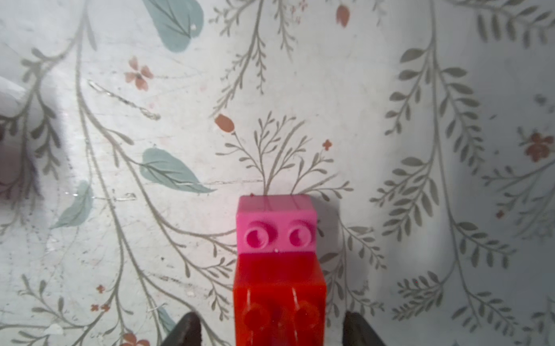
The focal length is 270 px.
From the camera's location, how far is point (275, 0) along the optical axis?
0.104 meters

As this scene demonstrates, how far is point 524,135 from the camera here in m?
0.123

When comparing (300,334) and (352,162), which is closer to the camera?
(300,334)

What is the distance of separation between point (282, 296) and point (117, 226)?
0.083m

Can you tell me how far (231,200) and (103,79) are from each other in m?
0.069

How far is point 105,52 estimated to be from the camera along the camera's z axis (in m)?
0.104

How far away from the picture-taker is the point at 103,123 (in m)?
0.110

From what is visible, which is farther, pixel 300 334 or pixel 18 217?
pixel 18 217

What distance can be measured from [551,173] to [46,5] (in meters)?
0.226

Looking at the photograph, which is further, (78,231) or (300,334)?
(78,231)

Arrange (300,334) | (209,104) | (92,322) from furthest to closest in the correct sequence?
(92,322)
(209,104)
(300,334)

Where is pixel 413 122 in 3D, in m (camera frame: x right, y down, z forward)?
(0.059, -0.021, 0.118)

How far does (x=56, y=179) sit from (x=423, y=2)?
0.167 meters

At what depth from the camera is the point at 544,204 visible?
132 mm

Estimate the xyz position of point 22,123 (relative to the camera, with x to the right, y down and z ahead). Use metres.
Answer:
(-0.104, -0.019, 0.108)

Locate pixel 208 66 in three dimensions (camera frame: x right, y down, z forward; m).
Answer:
(-0.028, -0.040, 0.108)

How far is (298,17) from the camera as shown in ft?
0.347

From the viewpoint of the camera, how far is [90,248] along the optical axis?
0.404 ft

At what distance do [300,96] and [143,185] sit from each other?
0.253ft

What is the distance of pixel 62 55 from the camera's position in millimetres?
104

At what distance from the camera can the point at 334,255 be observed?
5.18 inches

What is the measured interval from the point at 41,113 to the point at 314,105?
0.112 meters

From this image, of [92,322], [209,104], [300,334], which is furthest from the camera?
[92,322]
